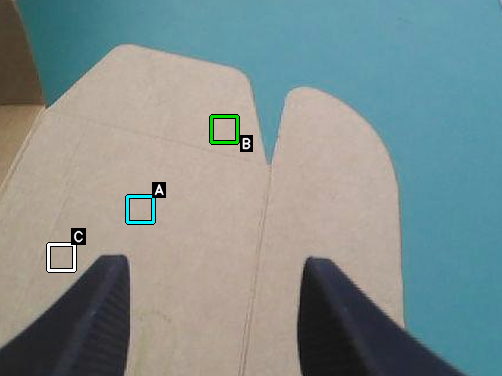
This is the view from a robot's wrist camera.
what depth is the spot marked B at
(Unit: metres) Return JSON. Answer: {"answer_m": 0.478}
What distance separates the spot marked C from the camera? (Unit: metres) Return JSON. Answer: {"answer_m": 0.392}
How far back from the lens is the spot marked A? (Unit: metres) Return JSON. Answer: {"answer_m": 0.424}
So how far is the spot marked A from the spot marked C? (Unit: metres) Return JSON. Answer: {"answer_m": 0.066}
